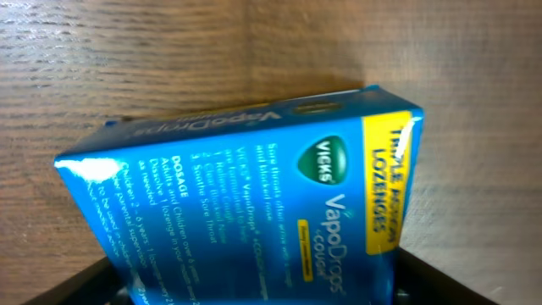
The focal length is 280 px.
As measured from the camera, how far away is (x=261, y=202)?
6.3 centimetres

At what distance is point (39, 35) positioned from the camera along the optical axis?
0.236 feet

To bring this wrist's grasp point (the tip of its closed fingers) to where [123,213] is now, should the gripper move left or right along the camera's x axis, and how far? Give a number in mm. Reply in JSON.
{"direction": "left", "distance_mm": 34}

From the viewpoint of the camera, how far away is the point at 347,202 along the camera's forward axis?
0.063 metres

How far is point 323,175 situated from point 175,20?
0.182ft

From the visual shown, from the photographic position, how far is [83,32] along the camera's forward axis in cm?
7.2

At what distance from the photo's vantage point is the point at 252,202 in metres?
0.063

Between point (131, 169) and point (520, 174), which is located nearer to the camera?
point (131, 169)

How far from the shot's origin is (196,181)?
0.062m

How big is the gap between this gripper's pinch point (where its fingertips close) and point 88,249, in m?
0.069

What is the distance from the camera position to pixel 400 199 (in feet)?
0.207

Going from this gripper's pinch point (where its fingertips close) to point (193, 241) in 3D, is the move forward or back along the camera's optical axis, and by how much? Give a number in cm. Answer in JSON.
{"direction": "back", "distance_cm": 2.7}

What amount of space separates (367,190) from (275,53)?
4.4 cm

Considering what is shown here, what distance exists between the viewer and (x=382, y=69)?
0.080 metres

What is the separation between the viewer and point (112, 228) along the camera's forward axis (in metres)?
0.067

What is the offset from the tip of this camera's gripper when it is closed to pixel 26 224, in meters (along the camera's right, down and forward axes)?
(-0.087, -0.009, 0.003)

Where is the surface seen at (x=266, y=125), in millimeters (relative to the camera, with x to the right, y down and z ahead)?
(0, -6, 60)

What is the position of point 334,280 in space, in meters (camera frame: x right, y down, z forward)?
(0.017, 0.034, 0.072)

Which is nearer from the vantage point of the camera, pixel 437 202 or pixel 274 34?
pixel 274 34

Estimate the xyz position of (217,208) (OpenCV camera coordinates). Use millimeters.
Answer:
(-12, 13, 64)

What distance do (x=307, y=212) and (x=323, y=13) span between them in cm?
5.2

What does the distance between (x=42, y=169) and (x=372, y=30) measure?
0.110 metres

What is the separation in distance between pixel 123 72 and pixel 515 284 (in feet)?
0.594

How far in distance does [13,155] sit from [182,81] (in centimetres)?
6.0

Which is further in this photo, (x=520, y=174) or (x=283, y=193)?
(x=520, y=174)
